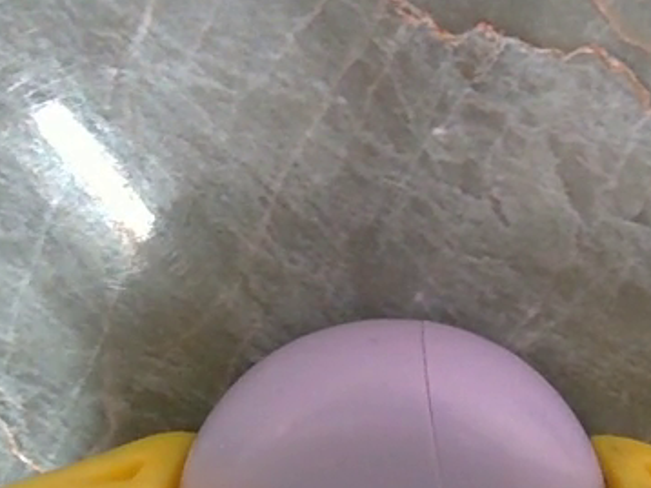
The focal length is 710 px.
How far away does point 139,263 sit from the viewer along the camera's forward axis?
90 mm

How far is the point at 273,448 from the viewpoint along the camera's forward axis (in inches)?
3.00

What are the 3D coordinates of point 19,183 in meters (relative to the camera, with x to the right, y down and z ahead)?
(-0.037, -0.007, 0.088)

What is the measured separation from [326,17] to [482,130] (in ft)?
0.07

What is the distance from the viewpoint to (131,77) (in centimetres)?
8.3

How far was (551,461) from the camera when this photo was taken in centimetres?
7.5

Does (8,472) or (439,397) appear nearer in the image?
(439,397)

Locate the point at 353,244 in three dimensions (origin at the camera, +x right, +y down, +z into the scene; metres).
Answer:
(0.004, 0.000, 0.086)

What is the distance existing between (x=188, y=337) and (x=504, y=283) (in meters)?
0.04

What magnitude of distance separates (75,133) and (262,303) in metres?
0.03

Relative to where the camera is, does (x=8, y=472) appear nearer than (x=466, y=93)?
No

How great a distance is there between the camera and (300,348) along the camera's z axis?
83 mm

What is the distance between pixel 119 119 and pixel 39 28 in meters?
0.01

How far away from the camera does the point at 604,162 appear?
8.0cm

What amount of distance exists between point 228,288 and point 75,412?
1.08 inches

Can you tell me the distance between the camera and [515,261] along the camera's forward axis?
8.5cm

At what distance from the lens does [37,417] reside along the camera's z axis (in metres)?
0.10

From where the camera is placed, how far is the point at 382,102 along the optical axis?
80mm

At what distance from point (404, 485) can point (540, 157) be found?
3.9cm

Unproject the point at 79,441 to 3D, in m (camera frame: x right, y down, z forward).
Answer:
(-0.032, 0.026, 0.099)
